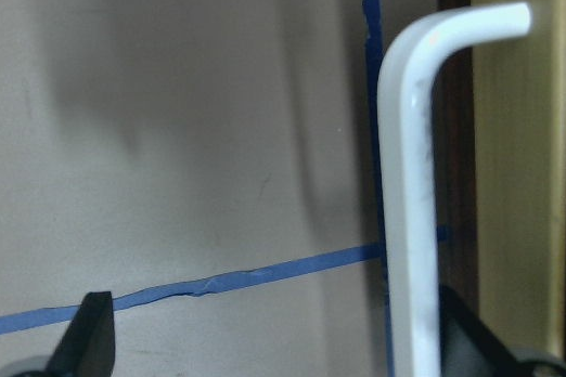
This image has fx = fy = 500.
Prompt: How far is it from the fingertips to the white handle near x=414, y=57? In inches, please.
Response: 3.5 in

